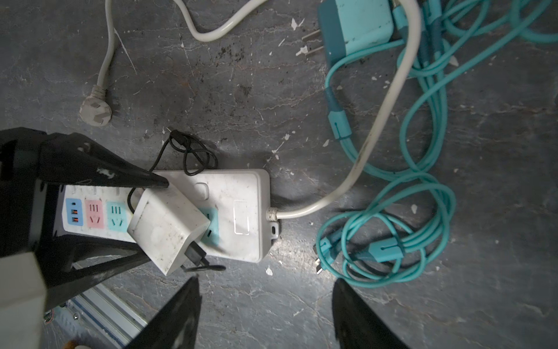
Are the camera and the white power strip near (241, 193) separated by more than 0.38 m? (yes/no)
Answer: no
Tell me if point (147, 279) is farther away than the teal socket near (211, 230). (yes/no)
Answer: yes
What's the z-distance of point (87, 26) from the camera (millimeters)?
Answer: roughly 271 mm
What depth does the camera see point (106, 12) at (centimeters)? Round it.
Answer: roughly 24 cm
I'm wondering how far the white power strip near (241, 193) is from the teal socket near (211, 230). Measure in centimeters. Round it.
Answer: roughly 5 cm
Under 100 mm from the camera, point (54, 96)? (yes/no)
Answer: no
